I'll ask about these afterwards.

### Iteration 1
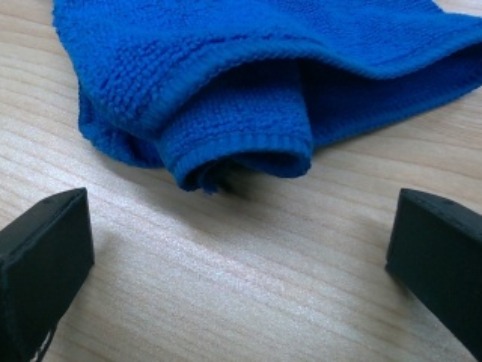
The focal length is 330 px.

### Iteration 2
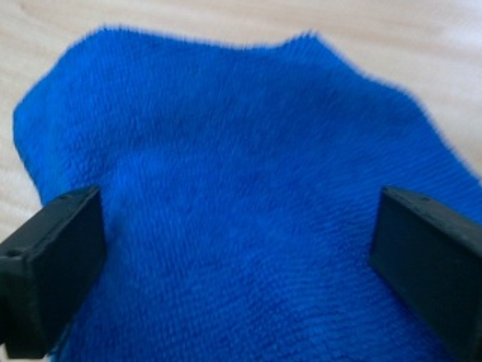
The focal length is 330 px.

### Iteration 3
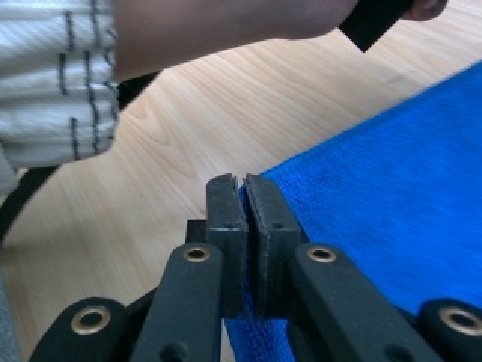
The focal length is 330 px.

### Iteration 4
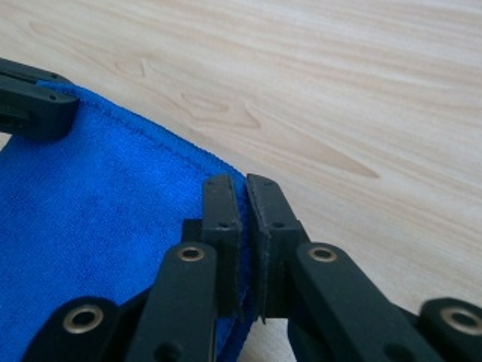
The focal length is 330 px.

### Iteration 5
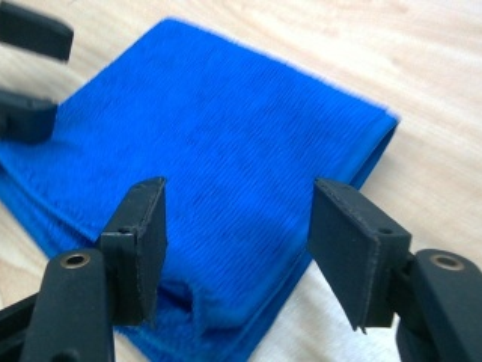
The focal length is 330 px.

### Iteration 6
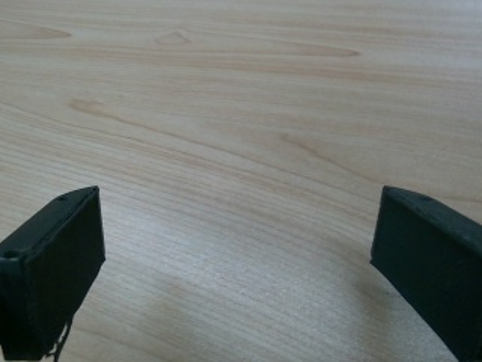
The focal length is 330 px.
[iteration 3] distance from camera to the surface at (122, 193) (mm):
211
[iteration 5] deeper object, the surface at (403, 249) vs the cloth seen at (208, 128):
cloth seen at (208, 128)
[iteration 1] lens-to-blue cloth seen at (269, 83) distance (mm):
84
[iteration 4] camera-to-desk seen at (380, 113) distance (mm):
203
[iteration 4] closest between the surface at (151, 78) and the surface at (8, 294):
surface at (8, 294)
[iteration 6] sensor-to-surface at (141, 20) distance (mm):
203
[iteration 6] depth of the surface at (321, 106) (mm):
154
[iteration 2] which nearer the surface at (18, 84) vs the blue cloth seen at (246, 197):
blue cloth seen at (246, 197)
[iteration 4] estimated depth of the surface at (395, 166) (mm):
183
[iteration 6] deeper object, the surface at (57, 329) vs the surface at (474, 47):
surface at (474, 47)
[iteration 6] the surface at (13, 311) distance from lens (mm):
58
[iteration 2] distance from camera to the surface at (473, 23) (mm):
177
